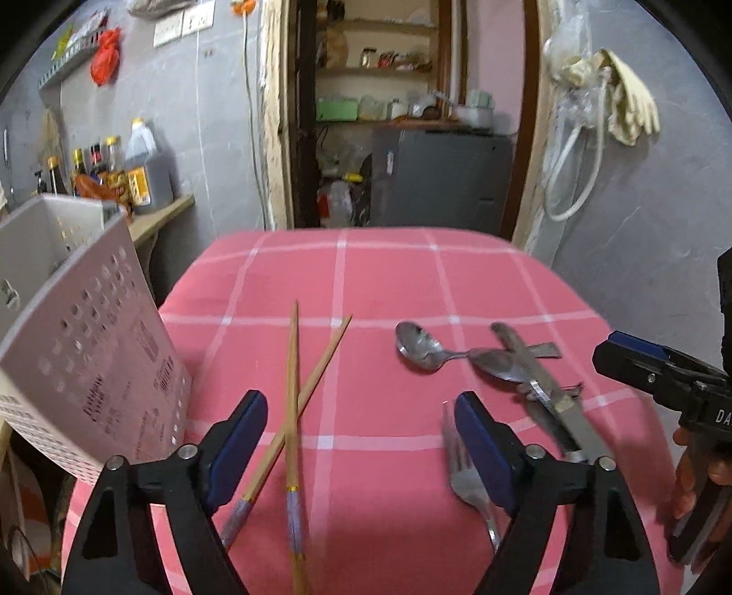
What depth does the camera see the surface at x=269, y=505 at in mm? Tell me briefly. Around 124 millimeters.
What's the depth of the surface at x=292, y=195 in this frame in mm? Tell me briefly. Looks like 687 millimeters.
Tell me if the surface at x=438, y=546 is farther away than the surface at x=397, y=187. No.
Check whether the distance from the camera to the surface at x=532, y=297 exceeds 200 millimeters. Yes.
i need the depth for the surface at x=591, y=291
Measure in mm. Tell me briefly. Approximately 577 millimeters.
